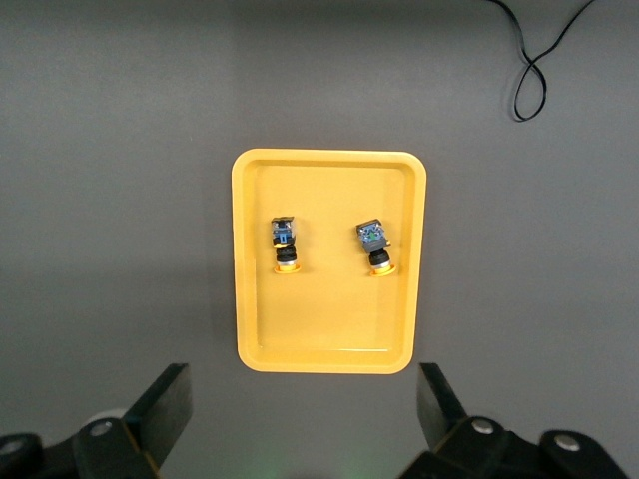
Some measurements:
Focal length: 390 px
What's the distance to the yellow tray from the camera position (inches)? Tell me briefly. Answer: Estimated at 24.0 in.
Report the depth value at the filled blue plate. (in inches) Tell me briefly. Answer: This photo doesn't show any filled blue plate.
Camera-to-spot at (61, 350) range (inches)? Tell me briefly. Answer: Roughly 24.4 in.
